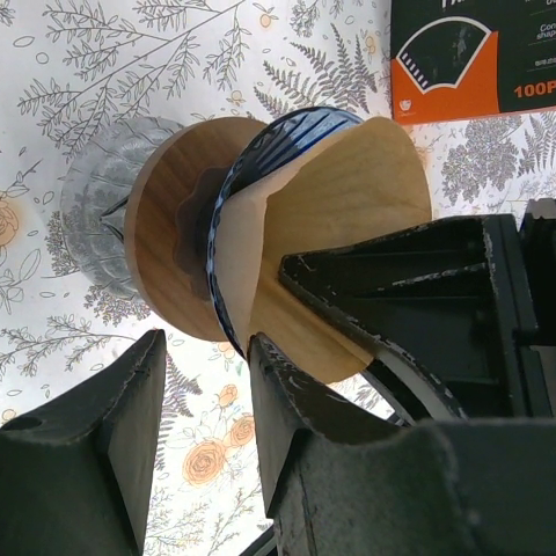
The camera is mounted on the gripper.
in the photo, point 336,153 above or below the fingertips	Above
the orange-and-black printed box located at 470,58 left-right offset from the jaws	Right 18.9 centimetres
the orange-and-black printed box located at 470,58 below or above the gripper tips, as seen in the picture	Above
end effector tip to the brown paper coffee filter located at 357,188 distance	8.4 centimetres
